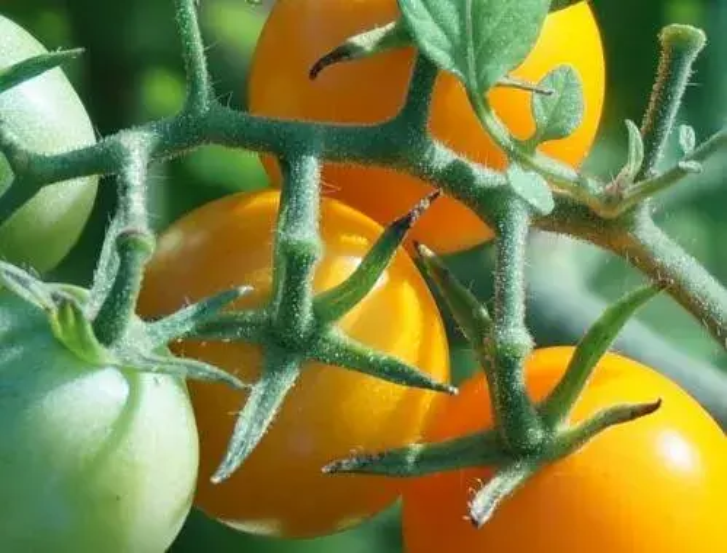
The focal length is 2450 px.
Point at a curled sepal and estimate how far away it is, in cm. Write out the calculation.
Location: (426, 457)
Edge pixels: (322, 469), (503, 448)
Apparent span = √((503 − 322)² + (469 − 448)²) = 182 px
Physical span ≈ 1.5 cm
Distance = focal length × physical span ÷ apparent span = 2450 × 1.5 ÷ 182 = 20.2 cm
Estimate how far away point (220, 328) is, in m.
0.19
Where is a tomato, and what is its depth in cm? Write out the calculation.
Location: (318, 389)
Edge pixels: (251, 194), (341, 528)
Apparent span = √((341 − 251)² + (528 − 194)²) = 346 px
Physical span ≈ 3.0 cm
Distance = focal length × physical span ÷ apparent span = 2450 × 3.0 ÷ 346 = 21.2 cm
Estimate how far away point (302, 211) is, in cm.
19.4
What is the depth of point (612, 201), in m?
0.21
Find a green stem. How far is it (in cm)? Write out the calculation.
Location: (512, 335)
Edge pixels: (512, 204), (515, 448)
Apparent span = √((515 − 512)² + (448 − 204)²) = 244 px
Physical span ≈ 2.0 cm
Distance = focal length × physical span ÷ apparent span = 2450 × 2.0 ÷ 244 = 20.1 cm
